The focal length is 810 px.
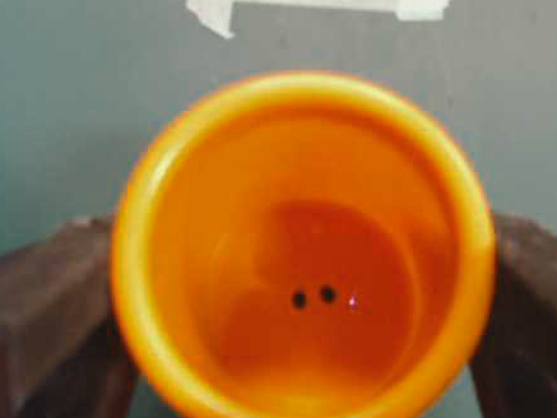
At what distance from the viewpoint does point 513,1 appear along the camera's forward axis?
0.186 m

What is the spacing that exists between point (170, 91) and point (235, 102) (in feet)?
0.186

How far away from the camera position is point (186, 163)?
4.98 inches

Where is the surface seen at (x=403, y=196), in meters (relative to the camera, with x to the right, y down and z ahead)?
(0.021, -0.002, 0.139)

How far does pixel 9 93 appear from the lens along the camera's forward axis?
7.10 inches

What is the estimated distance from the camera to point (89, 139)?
175 mm

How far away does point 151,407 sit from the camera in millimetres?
159

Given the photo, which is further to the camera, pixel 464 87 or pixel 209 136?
pixel 464 87

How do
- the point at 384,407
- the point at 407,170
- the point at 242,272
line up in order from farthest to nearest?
the point at 242,272 > the point at 407,170 > the point at 384,407

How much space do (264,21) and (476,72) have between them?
1.95 inches

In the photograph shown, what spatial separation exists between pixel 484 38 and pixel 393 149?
6.6 centimetres

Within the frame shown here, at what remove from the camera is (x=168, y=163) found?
124 mm

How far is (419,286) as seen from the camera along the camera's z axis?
0.142m

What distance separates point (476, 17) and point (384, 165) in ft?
0.220

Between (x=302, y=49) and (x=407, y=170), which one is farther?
(x=302, y=49)

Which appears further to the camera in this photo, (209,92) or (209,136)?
(209,92)

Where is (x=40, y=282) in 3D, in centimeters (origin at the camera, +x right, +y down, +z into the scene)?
(-2.9, 0.9, 9.9)

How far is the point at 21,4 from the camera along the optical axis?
0.190 meters

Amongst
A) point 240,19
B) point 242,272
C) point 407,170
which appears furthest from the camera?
point 240,19

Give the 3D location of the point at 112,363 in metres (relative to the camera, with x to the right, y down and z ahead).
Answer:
(-0.026, 0.025, 0.131)

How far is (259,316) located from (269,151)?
34 millimetres

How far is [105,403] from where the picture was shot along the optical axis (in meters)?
0.129

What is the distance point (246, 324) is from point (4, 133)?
0.227 ft
